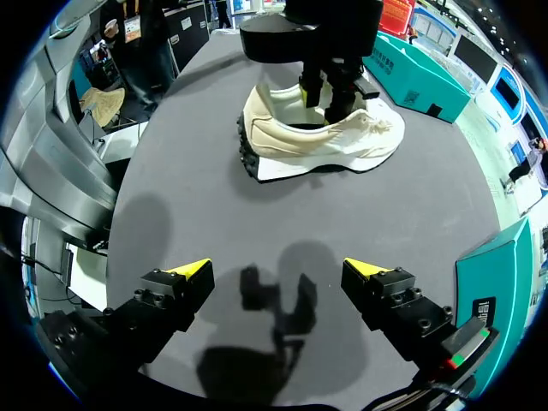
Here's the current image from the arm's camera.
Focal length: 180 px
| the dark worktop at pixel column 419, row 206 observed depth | 240 mm. |
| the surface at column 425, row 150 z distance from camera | 296 mm. |
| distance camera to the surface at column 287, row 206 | 240 mm. |
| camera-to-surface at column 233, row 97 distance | 343 mm. |
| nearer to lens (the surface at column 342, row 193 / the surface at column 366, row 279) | The surface at column 366, row 279. |
